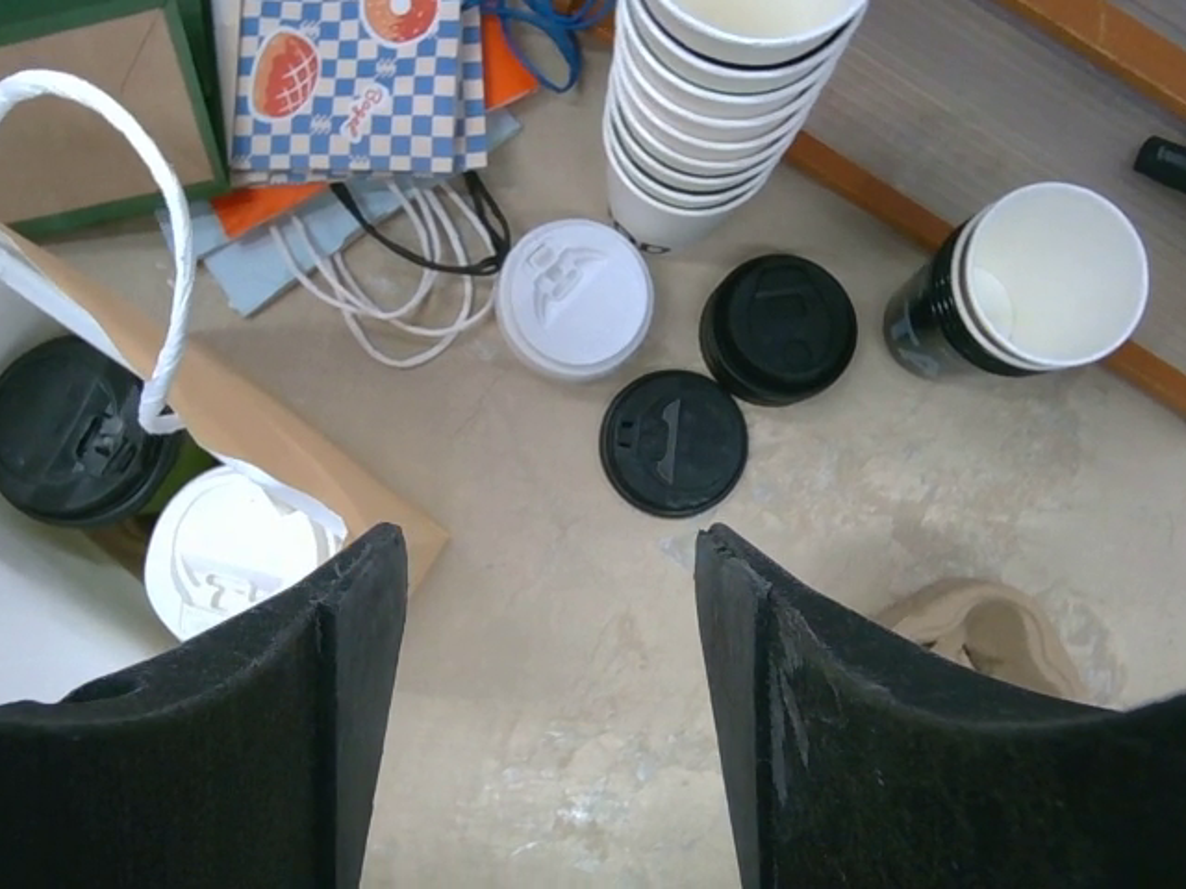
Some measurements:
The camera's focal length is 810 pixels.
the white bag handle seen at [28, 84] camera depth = 15.9 centimeters
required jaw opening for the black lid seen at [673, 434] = 8.8 centimeters
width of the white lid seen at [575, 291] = 8.8 centimeters
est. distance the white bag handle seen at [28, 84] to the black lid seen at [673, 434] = 37.0 centimeters
